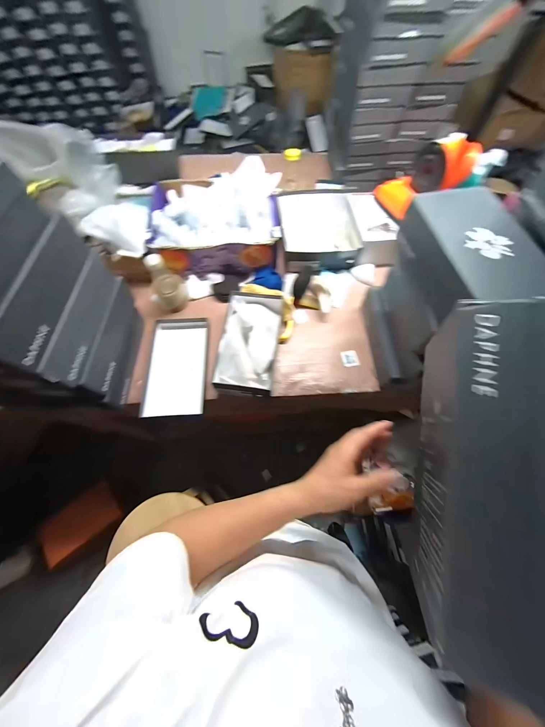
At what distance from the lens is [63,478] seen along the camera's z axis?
1082mm

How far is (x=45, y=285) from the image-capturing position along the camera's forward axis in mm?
464

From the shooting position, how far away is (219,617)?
200mm

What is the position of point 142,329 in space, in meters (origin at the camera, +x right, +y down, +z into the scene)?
(-0.416, -0.109, 0.811)

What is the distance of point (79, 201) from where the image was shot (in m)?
0.792

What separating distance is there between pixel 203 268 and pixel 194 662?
0.850m

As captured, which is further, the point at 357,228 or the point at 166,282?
the point at 357,228

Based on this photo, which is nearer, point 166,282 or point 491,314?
point 491,314

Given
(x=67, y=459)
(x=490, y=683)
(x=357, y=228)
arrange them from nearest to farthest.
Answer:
(x=490, y=683) < (x=357, y=228) < (x=67, y=459)

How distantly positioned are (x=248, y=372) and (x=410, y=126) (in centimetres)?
99.7

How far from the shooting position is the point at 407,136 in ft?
2.899

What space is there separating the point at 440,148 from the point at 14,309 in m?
1.016

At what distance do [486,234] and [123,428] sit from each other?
1.478 m

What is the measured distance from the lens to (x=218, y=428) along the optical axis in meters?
0.922

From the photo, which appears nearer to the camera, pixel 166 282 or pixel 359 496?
pixel 359 496

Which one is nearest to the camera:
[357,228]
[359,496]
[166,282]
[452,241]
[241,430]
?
[359,496]

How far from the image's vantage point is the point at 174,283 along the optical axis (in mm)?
773

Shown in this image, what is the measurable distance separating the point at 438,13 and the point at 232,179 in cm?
66.8

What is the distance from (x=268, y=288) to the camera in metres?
0.827

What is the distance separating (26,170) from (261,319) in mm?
777

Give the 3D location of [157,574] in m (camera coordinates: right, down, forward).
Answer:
(-0.114, 0.208, 0.251)

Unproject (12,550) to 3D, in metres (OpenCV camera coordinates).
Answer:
(-0.989, 0.709, 0.960)

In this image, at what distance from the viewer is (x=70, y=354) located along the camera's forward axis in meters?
0.519
